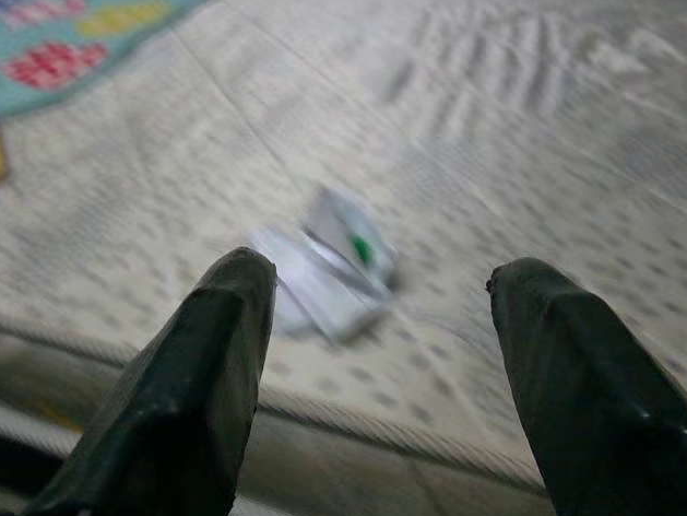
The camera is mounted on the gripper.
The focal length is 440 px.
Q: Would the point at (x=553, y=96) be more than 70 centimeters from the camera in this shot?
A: No.
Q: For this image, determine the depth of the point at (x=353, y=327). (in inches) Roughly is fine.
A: Around 10 inches.
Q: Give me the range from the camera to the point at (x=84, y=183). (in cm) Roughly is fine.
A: Around 39 centimeters.
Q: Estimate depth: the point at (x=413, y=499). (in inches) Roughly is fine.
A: Around 9 inches.
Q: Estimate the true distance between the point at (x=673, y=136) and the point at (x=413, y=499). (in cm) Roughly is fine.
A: Around 37 centimeters.
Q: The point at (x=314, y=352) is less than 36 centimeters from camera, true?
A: Yes.
